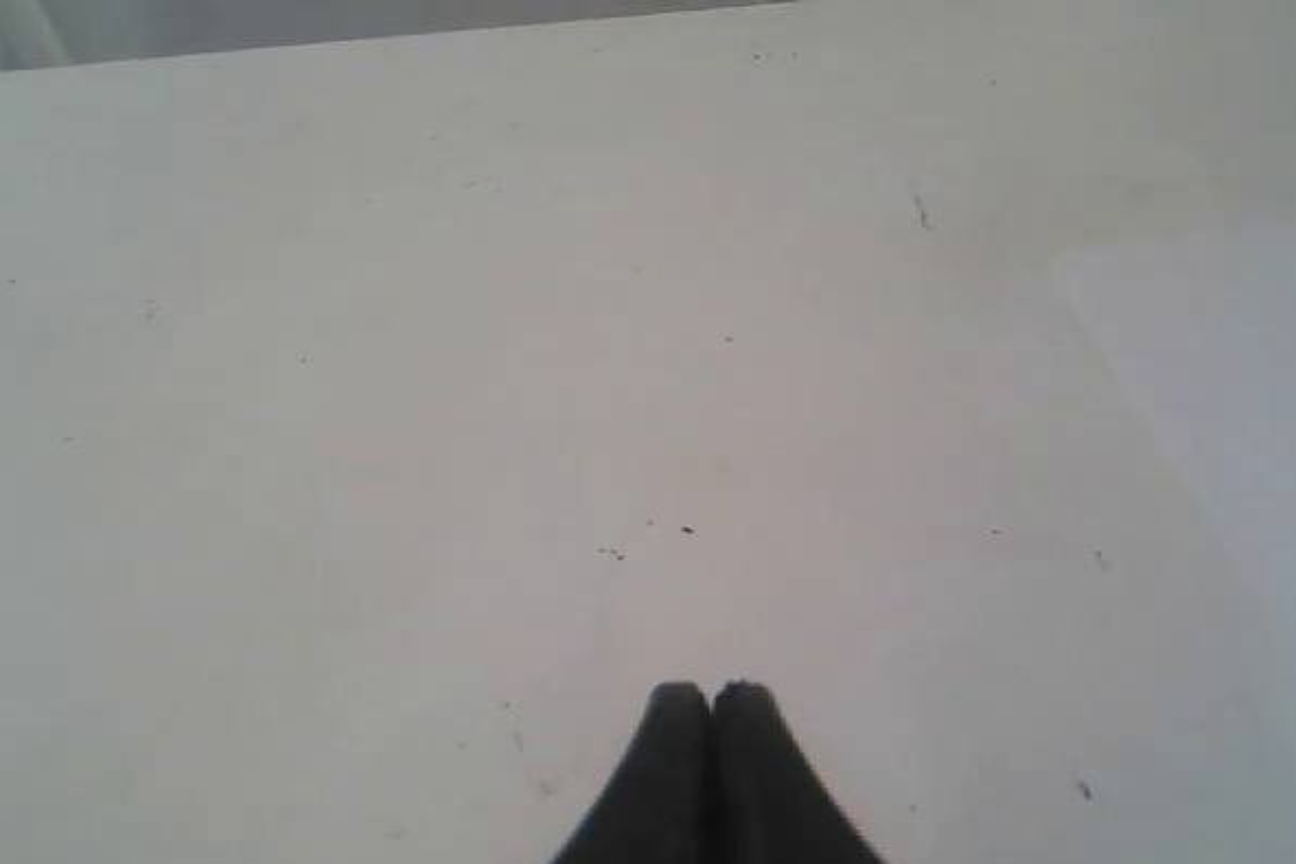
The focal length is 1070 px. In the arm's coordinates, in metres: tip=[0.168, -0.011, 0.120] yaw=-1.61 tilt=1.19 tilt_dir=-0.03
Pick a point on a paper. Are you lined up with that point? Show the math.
Paper: pixel (1268, 438)
Going straight down, the gripper lands: below the image
Error right in the image ≈ 0.170 m
Error up in the image ≈ 0.186 m
Image right, in the arm's axes = (cos(yaw), sin(yaw)) = (cos(-1.61), sin(-1.61)) = (-0.039, -0.999)
Image up, in the arm's axes = (-sin(yaw), cos(yaw)) = (0.999, -0.039)
Move = error right × image right + error up × image up = 0.170 × (-0.039, -0.999) + 0.186 × (0.999, -0.039) = (0.179, -0.177) m
Target = tip + move = (0.168, -0.011) + (0.179, -0.177) = (0.347, -0.188) m
Length of the move = √(0.179² + (-0.177)²) = 0.252 m
Lined up (within 0.02 m)? 0.252 ≥ 0.02, so no
